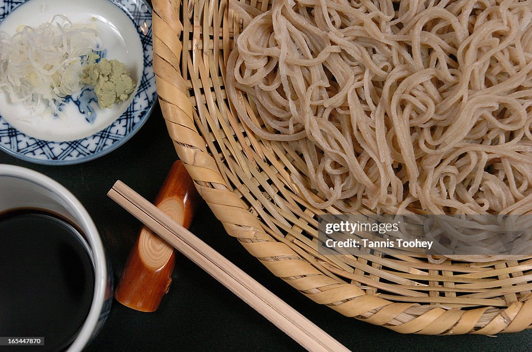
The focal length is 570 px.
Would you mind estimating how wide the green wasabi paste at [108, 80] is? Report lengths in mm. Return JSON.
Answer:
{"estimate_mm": 17}
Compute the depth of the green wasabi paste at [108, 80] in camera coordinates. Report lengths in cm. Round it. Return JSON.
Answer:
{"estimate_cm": 24}
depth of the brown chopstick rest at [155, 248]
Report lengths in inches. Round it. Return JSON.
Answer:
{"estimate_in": 8}
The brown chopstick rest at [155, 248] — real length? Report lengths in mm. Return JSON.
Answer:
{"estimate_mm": 56}
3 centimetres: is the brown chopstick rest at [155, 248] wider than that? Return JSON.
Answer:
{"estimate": false}
